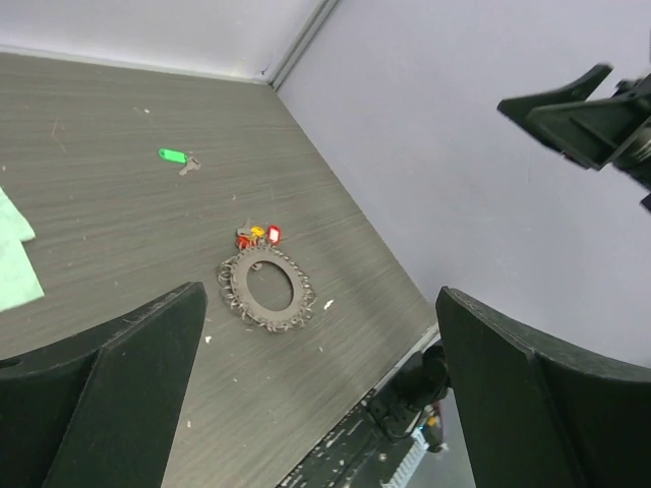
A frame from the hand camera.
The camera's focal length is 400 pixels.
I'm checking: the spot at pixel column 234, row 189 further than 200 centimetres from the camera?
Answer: No
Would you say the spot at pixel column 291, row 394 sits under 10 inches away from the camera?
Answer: No
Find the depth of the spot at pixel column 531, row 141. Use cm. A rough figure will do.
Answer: Around 75 centimetres.
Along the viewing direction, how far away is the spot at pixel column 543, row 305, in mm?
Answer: The camera is 813 millimetres from the spot at pixel column 543, row 305.
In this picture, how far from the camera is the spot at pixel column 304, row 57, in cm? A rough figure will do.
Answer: Depth: 99 centimetres.
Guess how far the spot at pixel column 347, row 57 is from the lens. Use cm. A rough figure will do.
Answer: Roughly 93 centimetres from the viewpoint.
